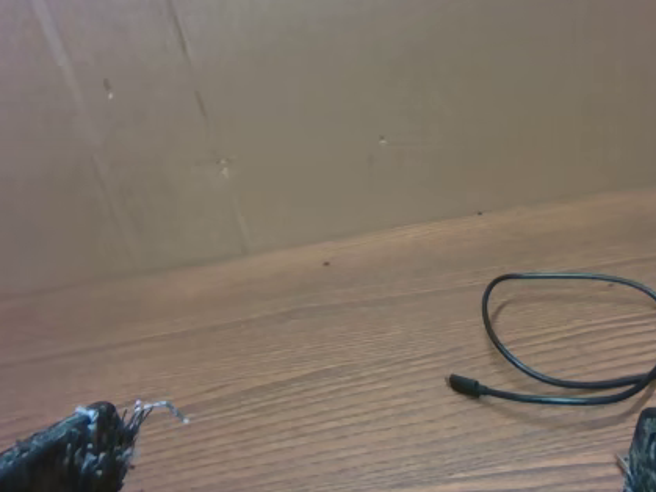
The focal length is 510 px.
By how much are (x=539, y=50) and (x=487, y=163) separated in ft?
0.446

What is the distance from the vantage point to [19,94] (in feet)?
2.006

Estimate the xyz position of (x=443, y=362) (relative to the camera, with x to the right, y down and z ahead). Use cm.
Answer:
(9.0, 9.0, 38.4)

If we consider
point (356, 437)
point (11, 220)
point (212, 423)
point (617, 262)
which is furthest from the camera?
point (11, 220)

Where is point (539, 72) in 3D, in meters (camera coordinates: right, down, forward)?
(0.237, -0.194, 0.542)

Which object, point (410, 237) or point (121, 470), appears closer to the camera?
point (121, 470)

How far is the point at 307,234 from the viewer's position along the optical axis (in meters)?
0.649

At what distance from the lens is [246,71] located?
57.5cm

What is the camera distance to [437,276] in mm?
501

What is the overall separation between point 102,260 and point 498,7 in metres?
0.569

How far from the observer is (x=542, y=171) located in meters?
0.588

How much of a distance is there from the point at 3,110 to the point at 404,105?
0.457 meters

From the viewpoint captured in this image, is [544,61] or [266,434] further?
[544,61]

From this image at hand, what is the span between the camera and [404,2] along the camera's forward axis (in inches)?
20.79

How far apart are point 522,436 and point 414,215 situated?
1.178ft

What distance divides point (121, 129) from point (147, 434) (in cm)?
36.8

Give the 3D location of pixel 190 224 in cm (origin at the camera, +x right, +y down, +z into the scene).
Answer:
(-16.9, -2.6, 65.9)

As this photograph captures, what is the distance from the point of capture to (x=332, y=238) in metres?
0.648

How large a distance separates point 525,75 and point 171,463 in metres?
0.506

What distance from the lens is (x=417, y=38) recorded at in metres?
0.542

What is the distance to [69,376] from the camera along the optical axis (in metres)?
0.502

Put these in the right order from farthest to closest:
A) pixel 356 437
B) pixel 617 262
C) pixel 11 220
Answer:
pixel 11 220
pixel 617 262
pixel 356 437

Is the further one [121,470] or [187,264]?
[187,264]
